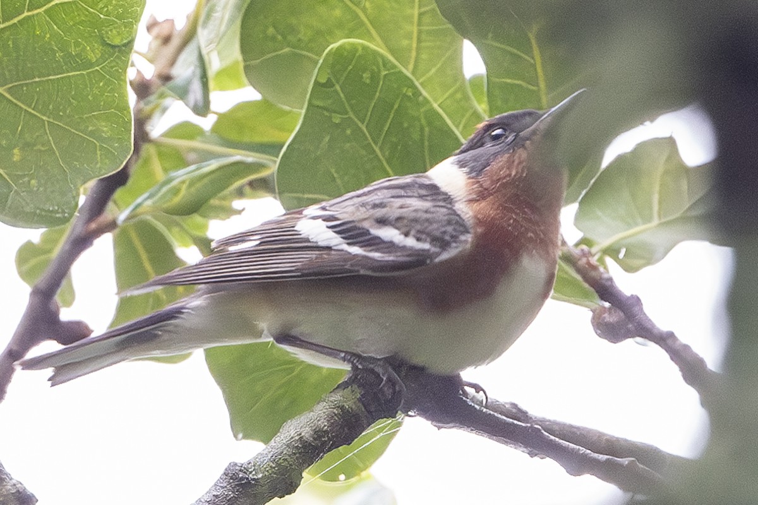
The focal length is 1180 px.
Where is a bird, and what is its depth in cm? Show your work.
Pixel: (376, 268)
Endpoints: (23, 367), (558, 207)
Span in the image = sqrt((558 - 23)^2 + (367 - 207)^2) = 558 px
Actual span: about 11.4 cm
Depth = focal length * actual span / span in the image = 1180 * 11.4 / 558 = 24.1 cm
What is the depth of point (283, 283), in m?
0.246
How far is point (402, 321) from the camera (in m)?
0.228
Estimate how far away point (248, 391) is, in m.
0.254
